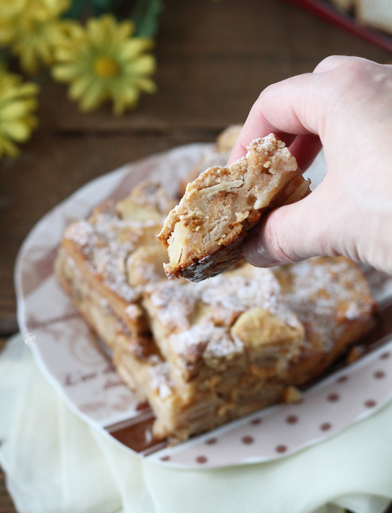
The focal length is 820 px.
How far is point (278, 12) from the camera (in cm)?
54.0
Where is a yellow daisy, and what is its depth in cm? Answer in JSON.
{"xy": [104, 63], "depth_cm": 46.3}
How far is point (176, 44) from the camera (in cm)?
52.6
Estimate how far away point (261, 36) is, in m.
0.53
